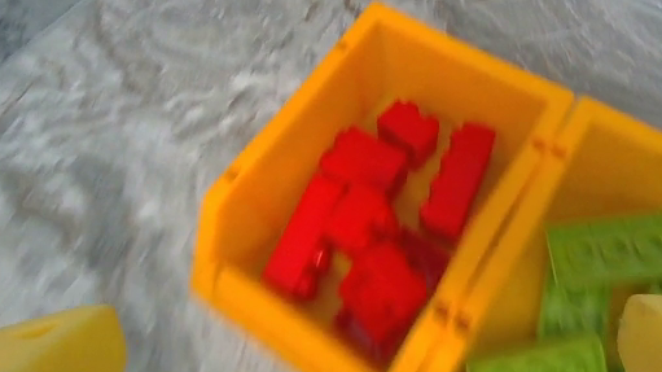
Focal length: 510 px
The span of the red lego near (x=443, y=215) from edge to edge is 2.3 cm.
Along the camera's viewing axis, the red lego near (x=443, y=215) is 26.5 cm out.
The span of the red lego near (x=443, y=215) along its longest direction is 6.8 cm.
